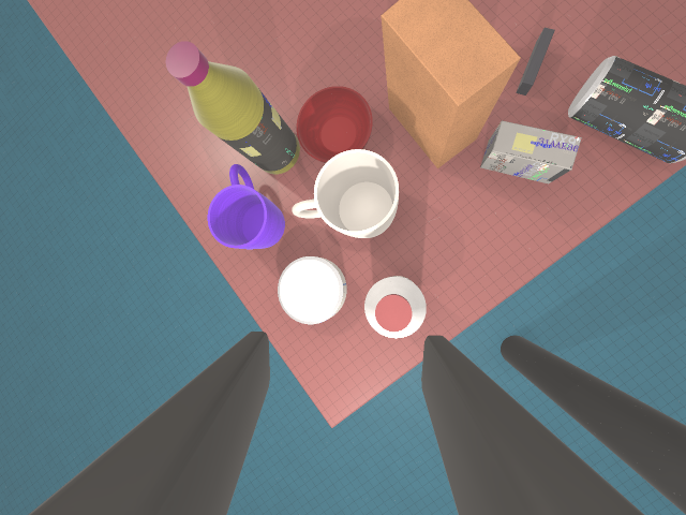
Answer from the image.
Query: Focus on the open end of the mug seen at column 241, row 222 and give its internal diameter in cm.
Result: Around 6.9cm.
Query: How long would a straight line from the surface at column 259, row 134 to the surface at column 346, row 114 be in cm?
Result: Around 14.4cm.
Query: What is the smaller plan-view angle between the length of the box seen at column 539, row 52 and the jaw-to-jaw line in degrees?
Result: Around 69 deg.
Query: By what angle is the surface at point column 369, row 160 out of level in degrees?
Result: Around 88 deg.
